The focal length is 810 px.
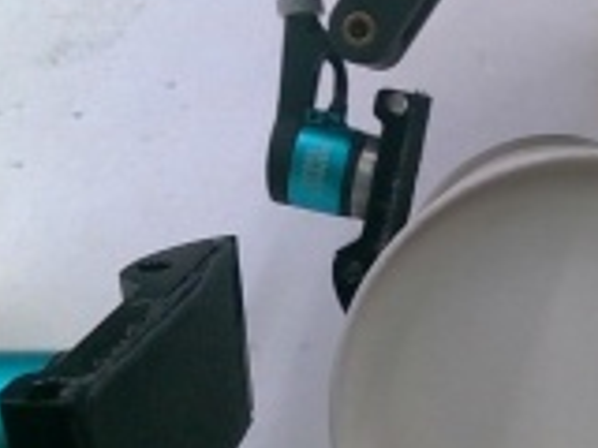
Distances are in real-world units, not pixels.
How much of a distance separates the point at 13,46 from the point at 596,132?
217 millimetres

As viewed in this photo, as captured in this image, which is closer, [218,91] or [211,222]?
[211,222]

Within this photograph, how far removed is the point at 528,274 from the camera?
7.5cm

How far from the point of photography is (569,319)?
0.244 ft

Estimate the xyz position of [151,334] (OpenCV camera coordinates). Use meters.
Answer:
(-0.014, 0.011, 0.084)

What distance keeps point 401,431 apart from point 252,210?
19.4 cm

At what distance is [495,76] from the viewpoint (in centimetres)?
30.7

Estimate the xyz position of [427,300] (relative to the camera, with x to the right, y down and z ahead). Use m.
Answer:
(0.013, 0.007, 0.077)

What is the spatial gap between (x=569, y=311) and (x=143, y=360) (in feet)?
0.135

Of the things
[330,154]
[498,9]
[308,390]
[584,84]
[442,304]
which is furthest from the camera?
[498,9]

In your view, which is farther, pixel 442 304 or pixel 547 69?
pixel 547 69

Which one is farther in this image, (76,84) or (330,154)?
(76,84)

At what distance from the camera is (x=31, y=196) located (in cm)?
28.1

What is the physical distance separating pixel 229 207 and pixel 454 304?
20.0cm

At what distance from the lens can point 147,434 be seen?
8.1 centimetres

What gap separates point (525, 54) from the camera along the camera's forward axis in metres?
0.315

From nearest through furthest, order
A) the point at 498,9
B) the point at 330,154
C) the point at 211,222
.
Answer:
the point at 330,154 → the point at 211,222 → the point at 498,9

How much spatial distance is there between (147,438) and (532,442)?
37 mm

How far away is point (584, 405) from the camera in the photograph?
7.5 cm

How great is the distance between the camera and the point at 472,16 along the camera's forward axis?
333 mm

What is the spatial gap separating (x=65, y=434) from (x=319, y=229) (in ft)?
0.636

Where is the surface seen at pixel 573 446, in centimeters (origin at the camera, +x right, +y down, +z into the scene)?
(2.7, 2.2, 7.5)

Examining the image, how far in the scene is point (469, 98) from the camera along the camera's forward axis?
300mm
